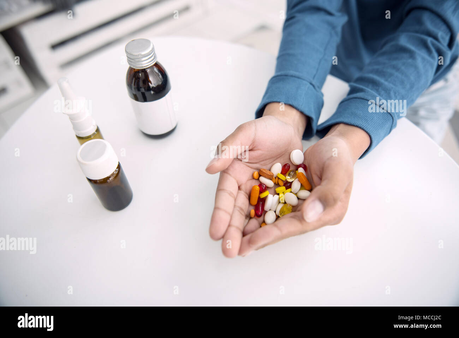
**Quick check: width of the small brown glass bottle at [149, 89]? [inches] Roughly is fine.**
Just about 2 in.

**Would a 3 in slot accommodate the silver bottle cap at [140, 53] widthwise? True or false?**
True

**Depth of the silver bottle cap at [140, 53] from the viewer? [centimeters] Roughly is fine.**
The silver bottle cap at [140, 53] sits about 38 cm away.

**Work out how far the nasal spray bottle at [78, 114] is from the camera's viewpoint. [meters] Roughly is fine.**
0.41 m from the camera.

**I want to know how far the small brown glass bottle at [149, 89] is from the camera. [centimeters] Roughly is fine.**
About 42 cm from the camera.

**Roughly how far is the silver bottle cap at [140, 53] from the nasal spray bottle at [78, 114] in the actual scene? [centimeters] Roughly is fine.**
Best guess: 9 cm.

